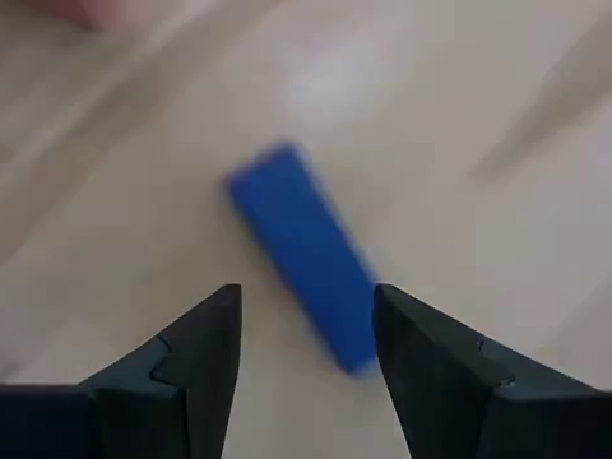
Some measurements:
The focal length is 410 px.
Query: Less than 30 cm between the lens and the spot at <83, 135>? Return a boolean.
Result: true
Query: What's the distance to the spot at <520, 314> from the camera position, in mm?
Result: 167
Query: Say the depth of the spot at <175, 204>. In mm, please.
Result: 130
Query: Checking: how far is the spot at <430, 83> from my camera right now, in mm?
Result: 149
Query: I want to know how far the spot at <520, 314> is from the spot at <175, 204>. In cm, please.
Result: 13.7
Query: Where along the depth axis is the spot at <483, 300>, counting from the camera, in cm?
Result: 16.2
